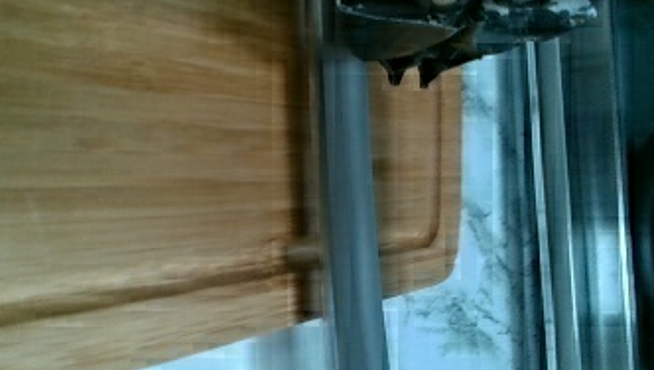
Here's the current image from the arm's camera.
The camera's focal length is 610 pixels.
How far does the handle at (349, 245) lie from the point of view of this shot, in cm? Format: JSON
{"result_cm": 17}
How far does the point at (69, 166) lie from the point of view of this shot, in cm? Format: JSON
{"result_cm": 12}
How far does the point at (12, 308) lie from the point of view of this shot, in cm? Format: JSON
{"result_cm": 11}
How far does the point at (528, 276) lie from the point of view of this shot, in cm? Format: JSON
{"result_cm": 33}
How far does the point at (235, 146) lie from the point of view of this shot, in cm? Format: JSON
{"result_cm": 16}
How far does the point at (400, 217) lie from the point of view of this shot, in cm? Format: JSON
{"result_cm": 21}
